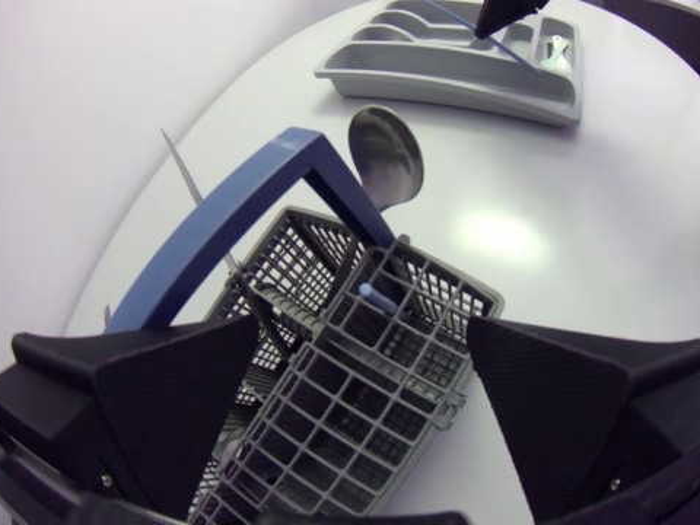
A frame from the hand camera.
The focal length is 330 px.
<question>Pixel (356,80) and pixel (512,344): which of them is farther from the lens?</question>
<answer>pixel (356,80)</answer>
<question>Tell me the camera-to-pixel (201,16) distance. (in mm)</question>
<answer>507</answer>
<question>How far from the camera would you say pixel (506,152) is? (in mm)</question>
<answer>317</answer>
